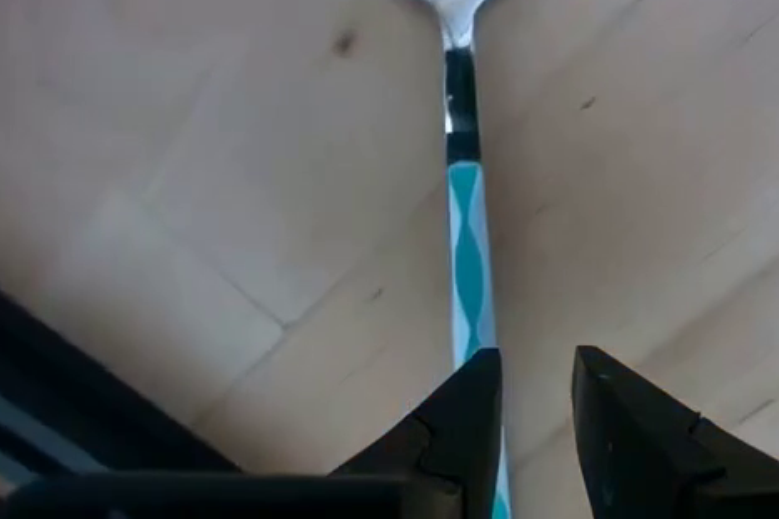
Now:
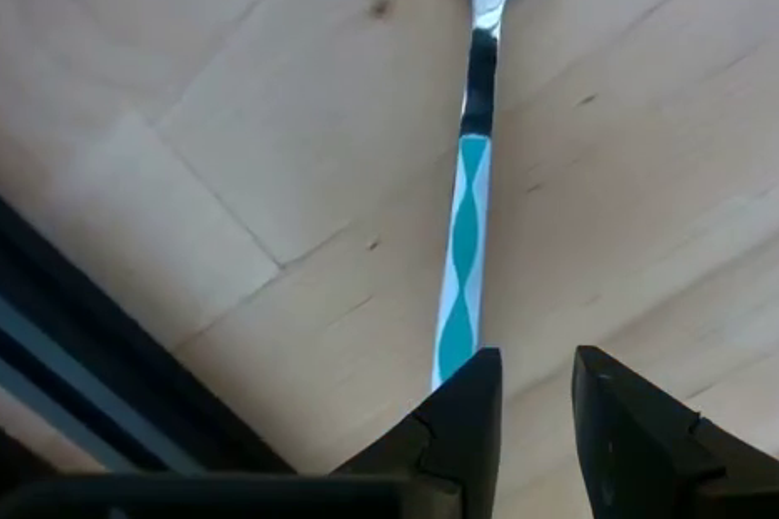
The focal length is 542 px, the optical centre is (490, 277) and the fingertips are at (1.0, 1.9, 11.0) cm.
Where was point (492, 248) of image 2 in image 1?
[503, 280]
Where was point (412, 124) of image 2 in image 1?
[397, 159]
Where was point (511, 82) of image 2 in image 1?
[496, 95]
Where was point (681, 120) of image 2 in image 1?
[693, 112]
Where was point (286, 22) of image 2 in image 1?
[252, 73]
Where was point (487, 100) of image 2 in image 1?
[471, 124]
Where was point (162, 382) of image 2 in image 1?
[180, 462]
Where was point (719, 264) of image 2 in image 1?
[762, 265]
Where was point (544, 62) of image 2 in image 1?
[529, 70]
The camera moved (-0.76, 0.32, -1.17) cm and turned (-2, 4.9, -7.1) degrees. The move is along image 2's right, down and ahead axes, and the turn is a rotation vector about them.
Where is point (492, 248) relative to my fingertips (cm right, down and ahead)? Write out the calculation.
Same point in image 1: (503, 280)
Lens distortion: small
Corrected for the turn = (503, 280) rotated by (2, -4.9, 7.1) degrees = (457, 260)
Disparity in x = 457 - 492 = -35 px
Pixels from centre = 457 - 490 = -33 px
Depth = (focal length × move right - pixels from centre × move ahead) / disparity = (542 × (-0.76) - (-33) × (-1.17)) / (-35) = (-411.92 - 38.61) / (-35) = -450.53 / (-35) = 12.9 cm
Right of the camera = (x - centre x) × depth / focal length = (492 - 490) × 12.9 / 542 = 0.0 cm
Down from the camera = (y - centre y) × depth / focal length = (248 - 277) × 12.9 / 542 = -0.7 cm
From the fingertips = (right, down, depth) - fingertips = (0.0, -0.7, 12.9) - (1.0, 1.9, 11.0) = (-1.0, -2.6, 1.9) cm
Between the fingers? no
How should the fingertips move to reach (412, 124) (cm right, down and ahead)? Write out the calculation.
Same point in image 1: (397, 159)
Lens distortion: small
Corrected for the turn = (397, 159) rotated by (2, -4.9, 7.1) degrees = (365, 123)
Disparity in x = 365 - 412 = -47 px
Pixels from centre = 365 - 490 = -125 px
Depth = (focal length × move right - pixels from centre × move ahead) / disparity = (542 × (-0.76) - (-125) × (-1.17)) / (-47) = (-411.92 - 146.25) / (-47) = -558.17 / (-47) = 11.9 cm
Right of the camera = (x - centre x) × depth / focal length = (412 - 490) × 11.9 / 542 = -1.7 cm
Down from the camera = (y - centre y) × depth / focal length = (124 - 277) × 11.9 / 542 = -3.4 cm
From the fingertips = (right, down, depth) - fingertips = (-1.7, -3.4, 11.9) - (1.0, 1.9, 11.0) = (-2.7, -5.3, 0.9) cm
Between the fingers? no
